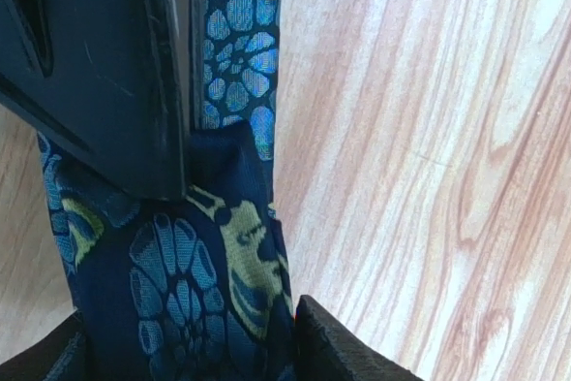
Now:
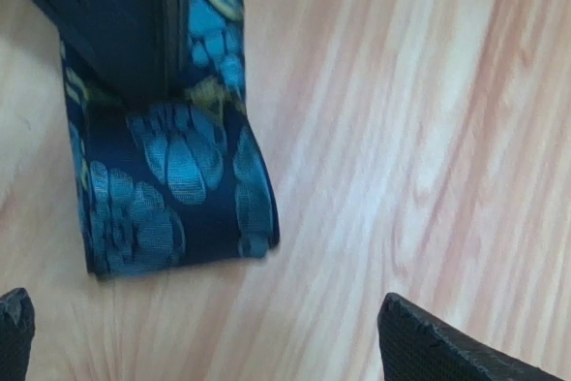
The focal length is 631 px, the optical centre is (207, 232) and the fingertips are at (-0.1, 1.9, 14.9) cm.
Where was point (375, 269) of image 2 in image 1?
[437, 246]
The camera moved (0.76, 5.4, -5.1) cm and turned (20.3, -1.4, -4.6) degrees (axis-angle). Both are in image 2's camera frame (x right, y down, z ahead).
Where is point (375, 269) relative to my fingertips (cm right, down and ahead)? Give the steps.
In image 1: (437, 246)
Lens distortion: small
Without the rotation = (437, 246) rotated by (-20.3, 1.4, 4.6) degrees = (463, 504)
Parallax in y = 504 - 269 = 235 px
Pixels from centre = 504 - 232 = 272 px
Depth = (focal length * move down - pixels from centre * move ahead) / parallax = (631 * 5.4 - 272 * (-5.1)) / 235 = (3407.4 - (-1387.2)) / 235 = 4794.6 / 235 = 20.4 cm
Right of the camera = (x - centre x) * depth / focal length = (375 - 207) * 20.4 / 631 = 5.4 cm
Down from the camera = (y - centre y) * depth / focal length = (269 - 232) * 20.4 / 631 = 1.2 cm
From the fingertips = (right, down, depth) - fingertips = (5.4, 1.2, 20.4) - (-0.1, 1.9, 14.9) = (5.5, -0.7, 5.5) cm
If I closed now, would that point be between the fingertips? no
